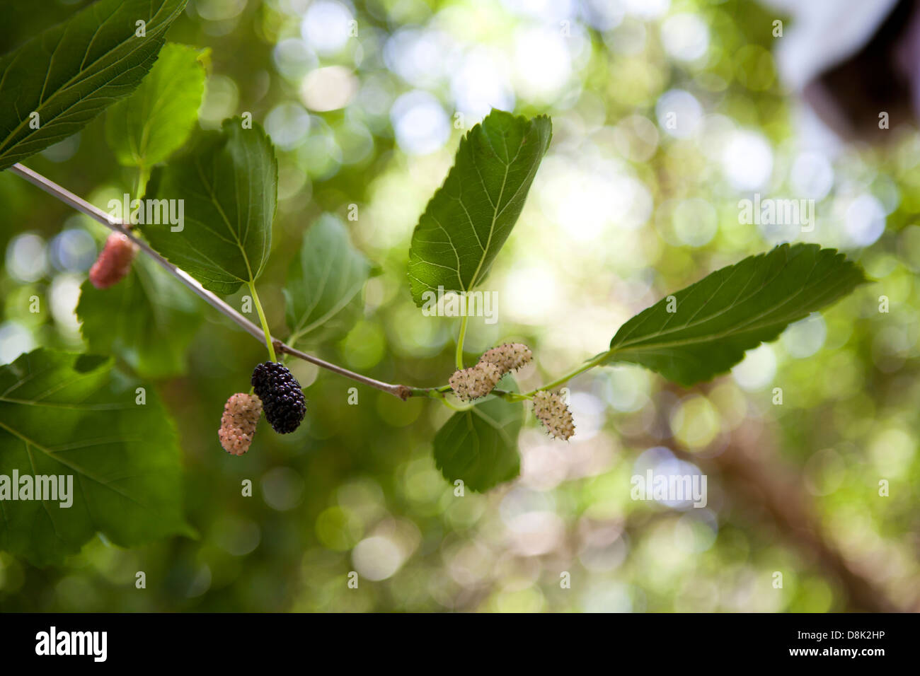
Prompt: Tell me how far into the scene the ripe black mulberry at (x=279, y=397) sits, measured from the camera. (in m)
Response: 0.227 metres.

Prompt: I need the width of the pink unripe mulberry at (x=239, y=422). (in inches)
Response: About 0.4 inches, judging by the image.

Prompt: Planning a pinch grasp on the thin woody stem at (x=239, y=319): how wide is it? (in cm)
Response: Approximately 0.3 centimetres.

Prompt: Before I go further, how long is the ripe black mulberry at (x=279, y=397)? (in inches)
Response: Estimated 0.9 inches.

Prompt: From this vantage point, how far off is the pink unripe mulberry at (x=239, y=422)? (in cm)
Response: It's roughly 22.4 centimetres from the lens.

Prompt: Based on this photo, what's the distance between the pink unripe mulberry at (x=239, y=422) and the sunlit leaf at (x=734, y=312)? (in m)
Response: About 0.152 metres apart.

